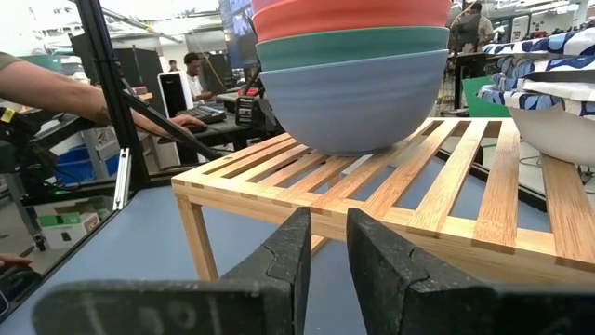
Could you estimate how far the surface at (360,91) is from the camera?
About 189 mm.
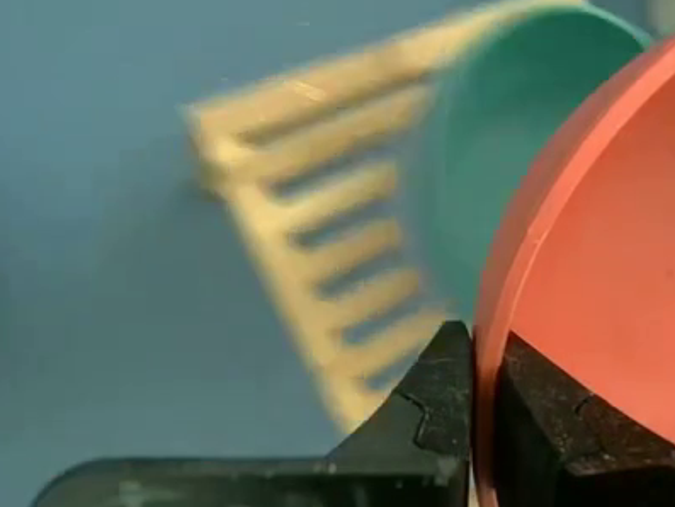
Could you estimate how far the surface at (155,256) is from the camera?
About 397 mm.
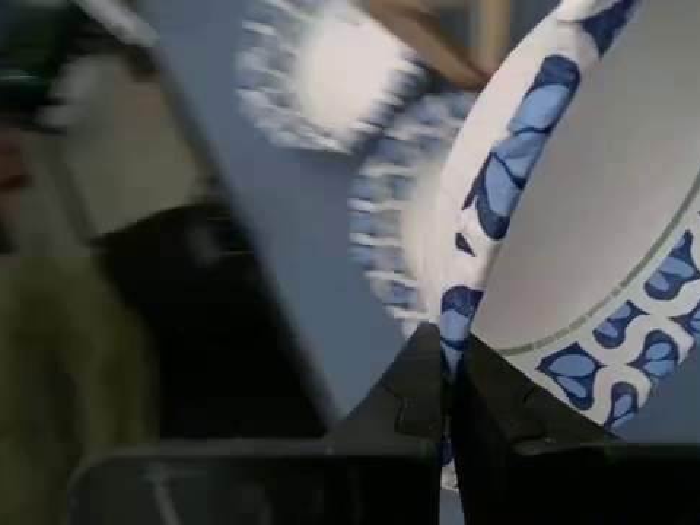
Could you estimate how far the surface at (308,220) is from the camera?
About 444 mm.
